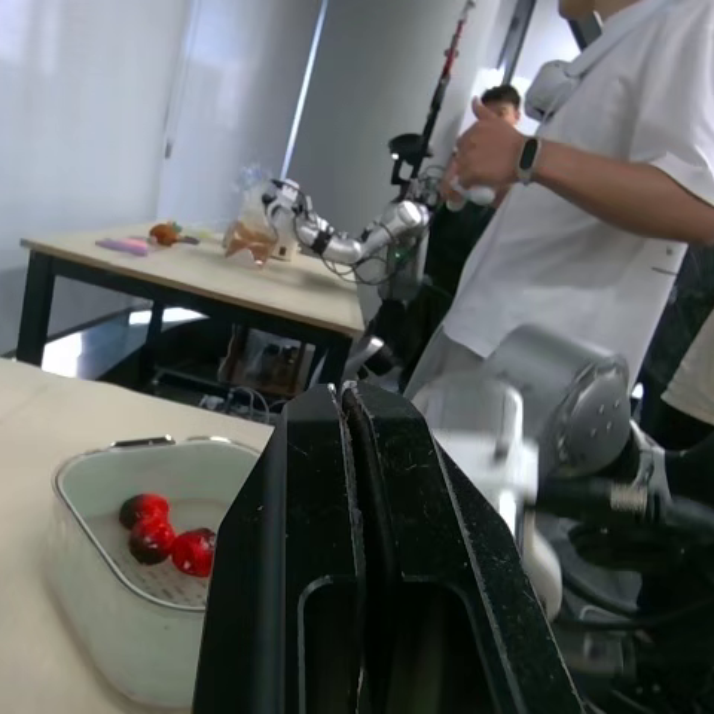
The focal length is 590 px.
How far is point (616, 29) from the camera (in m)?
0.926
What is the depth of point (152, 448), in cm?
38.8
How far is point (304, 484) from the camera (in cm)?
6.6
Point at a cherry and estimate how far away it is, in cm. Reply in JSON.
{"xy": [194, 549], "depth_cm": 35.0}
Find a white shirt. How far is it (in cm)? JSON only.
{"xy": [667, 100], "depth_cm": 82.4}
